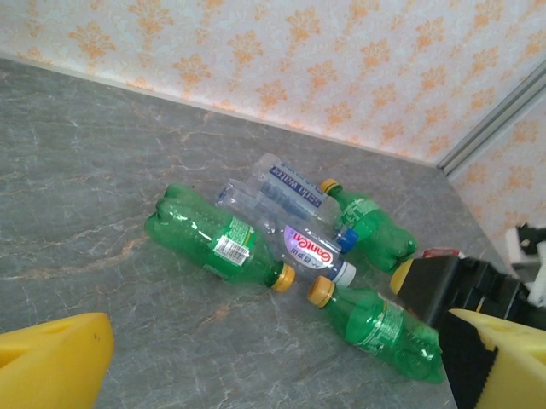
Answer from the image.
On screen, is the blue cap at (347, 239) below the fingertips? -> no
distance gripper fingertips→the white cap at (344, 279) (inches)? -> 11.9
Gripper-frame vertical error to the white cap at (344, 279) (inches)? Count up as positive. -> -6.6
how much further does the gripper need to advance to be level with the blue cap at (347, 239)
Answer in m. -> 0.290
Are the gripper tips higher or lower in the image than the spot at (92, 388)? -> higher
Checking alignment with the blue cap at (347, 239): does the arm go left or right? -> right
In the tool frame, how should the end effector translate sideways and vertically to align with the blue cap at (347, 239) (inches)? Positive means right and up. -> 3.6, -5.8
